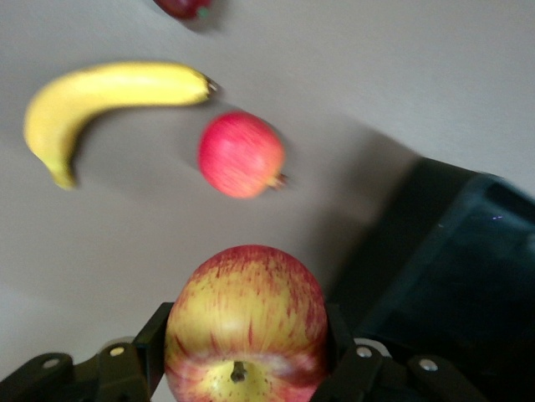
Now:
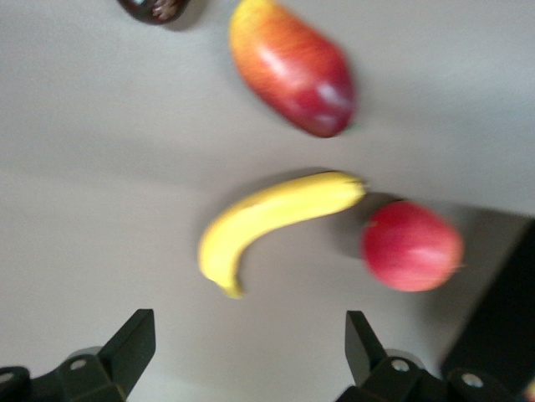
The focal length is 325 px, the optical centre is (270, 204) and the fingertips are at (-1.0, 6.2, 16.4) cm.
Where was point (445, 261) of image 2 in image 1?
[264, 165]
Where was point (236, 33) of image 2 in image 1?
out of view
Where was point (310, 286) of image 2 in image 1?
[147, 189]
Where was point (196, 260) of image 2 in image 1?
[23, 129]
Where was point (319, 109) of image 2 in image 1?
out of view
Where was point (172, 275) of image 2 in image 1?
out of view
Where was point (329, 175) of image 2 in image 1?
[179, 65]
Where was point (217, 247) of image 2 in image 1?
[47, 116]
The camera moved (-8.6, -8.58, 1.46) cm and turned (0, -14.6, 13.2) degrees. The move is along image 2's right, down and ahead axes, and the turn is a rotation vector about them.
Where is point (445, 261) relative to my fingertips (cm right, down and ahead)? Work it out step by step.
Same point in image 1: (264, 165)
Lens distortion: small
With the camera's turn undone = (264, 165) rotated by (0, 14.6, -13.2) degrees = (338, 157)
Disparity in x = 338 − 445 = -107 px
Pixels from centre = 338 − 270 = 68 px
Depth = (focal length × move right − pixels from centre × move ahead) / disparity = (325 × (-8.6) − 68 × 1.46) / (-107) = (-2795 − 99.28) / (-107) = -2894.28 / (-107) = 27.0 cm
Right of the camera = (x − centre x) × depth / focal length = (445 − 270) × 27.0 / 325 = 14.5 cm
Down from the camera = (y − centre y) × depth / focal length = (261 − 204) × 27.0 / 325 = 4.7 cm
Offset = (right, down, depth) − fingertips = (14.5, 4.7, 27.0) − (-1.0, 6.2, 16.4) = (15.5, -1.5, 10.6) cm
Between the fingers? no
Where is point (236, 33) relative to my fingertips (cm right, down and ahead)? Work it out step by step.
Same point in image 1: out of view, so can't triangulate
Estimated depth ≈ 23.5 cm
Right of the camera = (x − centre x) × depth / focal length = (236 − 270) × 23.5 / 325 = -2.5 cm
Down from the camera = (y − centre y) × depth / focal length = (33 − 204) × 23.5 / 325 = -12.4 cm
Offset = (right, down, depth) − fingertips = (-2.5, -12.4, 23.5) − (-1.0, 6.2, 16.4) = (-1.5, -18.6, 7.1) cm
Between the fingers? no
